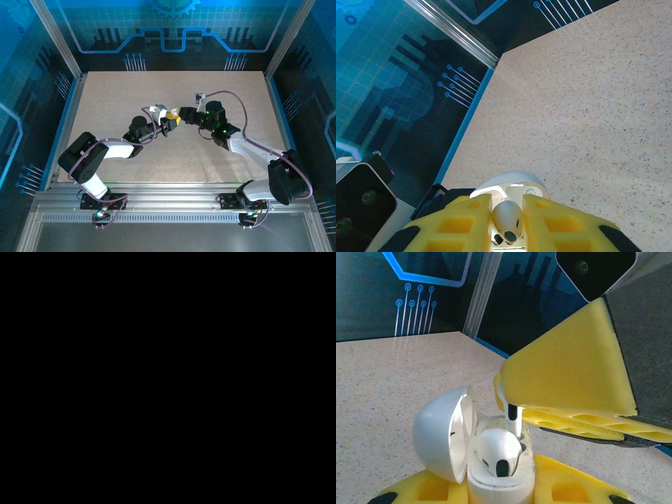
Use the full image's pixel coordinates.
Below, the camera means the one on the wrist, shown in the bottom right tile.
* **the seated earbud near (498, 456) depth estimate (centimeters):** 6.5
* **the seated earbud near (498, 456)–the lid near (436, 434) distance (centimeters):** 1.8
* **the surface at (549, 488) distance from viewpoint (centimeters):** 6.4
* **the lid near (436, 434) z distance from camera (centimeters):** 6.1
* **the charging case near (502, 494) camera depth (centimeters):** 5.9
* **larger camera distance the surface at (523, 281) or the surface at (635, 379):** surface at (523, 281)
